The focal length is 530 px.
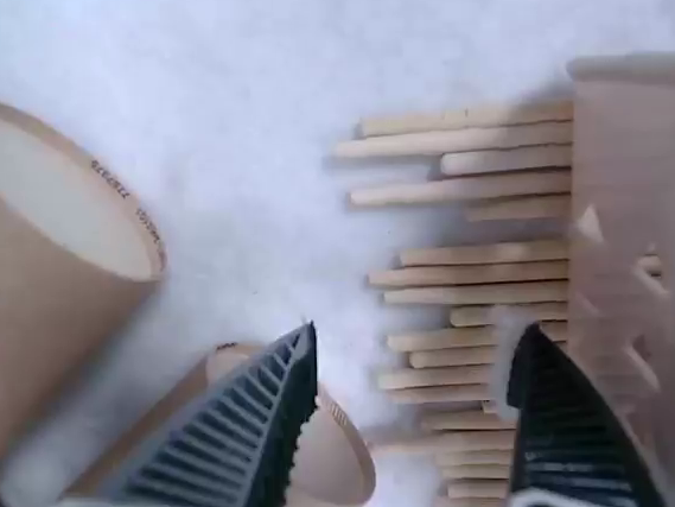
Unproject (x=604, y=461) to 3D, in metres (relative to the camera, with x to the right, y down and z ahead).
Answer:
(0.042, 0.032, 0.083)

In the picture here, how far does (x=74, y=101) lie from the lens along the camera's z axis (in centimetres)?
14.0

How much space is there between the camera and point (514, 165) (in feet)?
0.457

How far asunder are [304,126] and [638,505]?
107mm

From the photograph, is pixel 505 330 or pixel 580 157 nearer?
pixel 580 157

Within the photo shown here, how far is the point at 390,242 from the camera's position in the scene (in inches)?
5.80

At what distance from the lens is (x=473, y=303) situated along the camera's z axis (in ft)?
0.494

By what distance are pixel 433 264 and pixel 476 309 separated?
0.062 ft

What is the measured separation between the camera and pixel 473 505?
0.173 meters

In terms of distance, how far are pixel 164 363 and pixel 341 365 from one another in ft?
0.172

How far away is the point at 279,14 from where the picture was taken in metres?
0.132

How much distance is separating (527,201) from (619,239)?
0.037 metres

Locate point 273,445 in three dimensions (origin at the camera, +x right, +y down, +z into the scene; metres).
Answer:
(-0.011, 0.034, 0.095)

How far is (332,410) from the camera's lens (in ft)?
0.537

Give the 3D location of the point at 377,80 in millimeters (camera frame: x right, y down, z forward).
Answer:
(10, -44, 135)

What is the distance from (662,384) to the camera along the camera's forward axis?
9.4cm

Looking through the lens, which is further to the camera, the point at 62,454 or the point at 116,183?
the point at 62,454

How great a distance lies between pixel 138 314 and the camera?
0.513 ft

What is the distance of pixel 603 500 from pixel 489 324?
77 millimetres

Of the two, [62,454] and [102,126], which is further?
[62,454]

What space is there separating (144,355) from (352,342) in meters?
0.062
